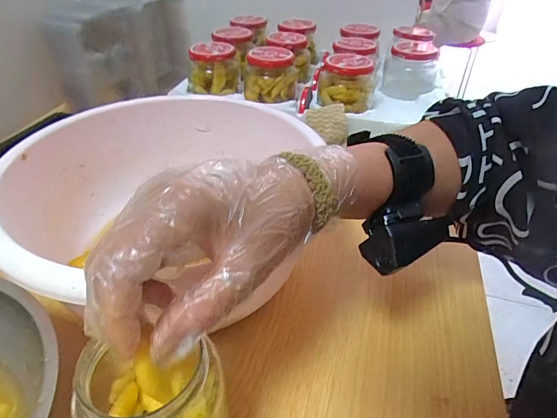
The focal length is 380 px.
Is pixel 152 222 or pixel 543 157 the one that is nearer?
pixel 152 222

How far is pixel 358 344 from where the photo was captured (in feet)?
1.145

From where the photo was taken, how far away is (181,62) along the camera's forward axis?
32.64 inches

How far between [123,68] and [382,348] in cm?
63.3

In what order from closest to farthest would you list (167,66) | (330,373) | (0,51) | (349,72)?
(330,373) < (349,72) < (0,51) < (167,66)

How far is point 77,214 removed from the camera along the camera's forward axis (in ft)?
1.417

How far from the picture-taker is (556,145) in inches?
10.29

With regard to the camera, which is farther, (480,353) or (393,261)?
(480,353)

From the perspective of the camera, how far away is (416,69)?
631 millimetres

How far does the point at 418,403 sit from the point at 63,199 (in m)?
0.395

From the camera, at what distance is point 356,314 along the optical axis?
0.374m

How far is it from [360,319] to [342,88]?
12.89 inches

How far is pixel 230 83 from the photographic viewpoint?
2.008 ft

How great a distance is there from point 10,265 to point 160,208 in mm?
152

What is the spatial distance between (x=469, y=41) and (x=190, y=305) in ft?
8.762

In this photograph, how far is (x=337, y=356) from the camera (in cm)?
34.0

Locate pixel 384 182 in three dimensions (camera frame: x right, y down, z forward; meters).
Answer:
(0.071, -0.017, 0.256)

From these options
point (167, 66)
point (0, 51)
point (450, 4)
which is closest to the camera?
point (0, 51)

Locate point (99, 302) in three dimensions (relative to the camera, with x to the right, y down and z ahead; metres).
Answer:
(-0.076, 0.040, 0.163)

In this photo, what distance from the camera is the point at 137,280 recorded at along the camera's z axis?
0.546 ft

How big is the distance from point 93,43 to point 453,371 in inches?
28.16

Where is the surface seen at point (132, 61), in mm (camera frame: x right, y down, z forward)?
(-257, -261, 679)

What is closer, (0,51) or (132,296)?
(132,296)
